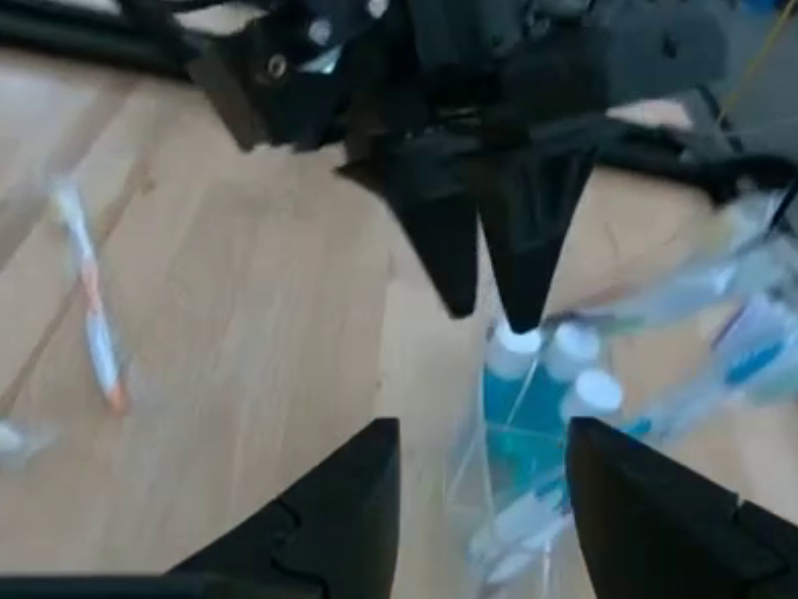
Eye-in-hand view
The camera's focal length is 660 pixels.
Project the fingertip-to-cup at pixel 539,449 vector onto the approach axis: how long is it, in millimeters?
About 169 mm
Before approaching the cup at pixel 539,449, how far must I move horizontally and vertically to be lined up, in millimeters?
45 mm right / 103 mm down
